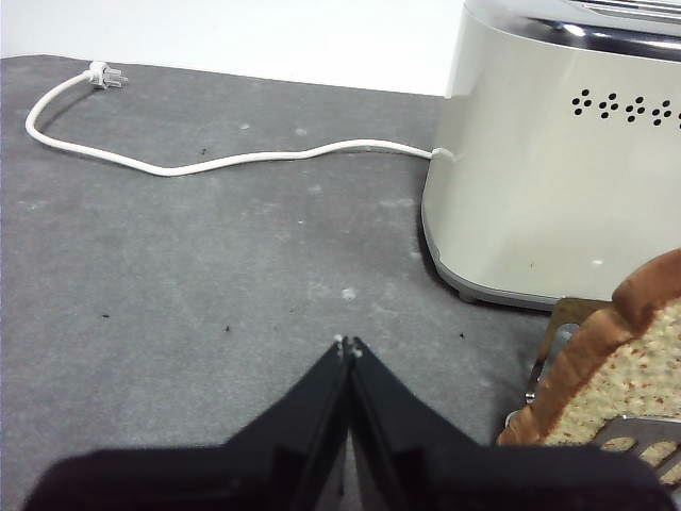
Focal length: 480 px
Tell me the sideways distance I'd have to cover to line up with the bread at (x=617, y=373). Answer in a sentence.
Laterally, the bread at (x=617, y=373) lies away from the gripper tips by 9.6 cm to the right.
How far must I translate sideways so my jaws align with the toaster at (x=543, y=160)? Answer in a sentence.
The off-center distance of the toaster at (x=543, y=160) from the gripper centerline is 10.3 cm to the right.
How far is the rack at (x=638, y=431) laterally from where the fingertips are? Answer in a sentence.
Taken left-right from the claw, the rack at (x=638, y=431) is located 11.7 cm to the right.
Find the gripper-frame vertical offset from the pointing axis to the rack at (x=638, y=431). Answer in a sentence.
On the wrist cam picture, the rack at (x=638, y=431) is away from where the fingers aim, vertically, by 6.3 cm down.
Looking down the gripper's axis, how far ahead of the tips is the bread at (x=617, y=373)? Answer in a sentence.
Ignoring sideways offset, the bread at (x=617, y=373) is ahead of the fingertips along the gripper's axis by 3.2 cm.
After a 9 cm push forward along its pointing axis, is the end effector still shy of the toaster at (x=543, y=160)? Answer yes or no.
yes
Report the toaster at (x=543, y=160)'s offset above or below the gripper's aim line in the gripper's frame. Answer in a sentence.
In gripper coordinates, the vertical delta from the gripper's pointing axis to the toaster at (x=543, y=160) is 2.9 cm up.
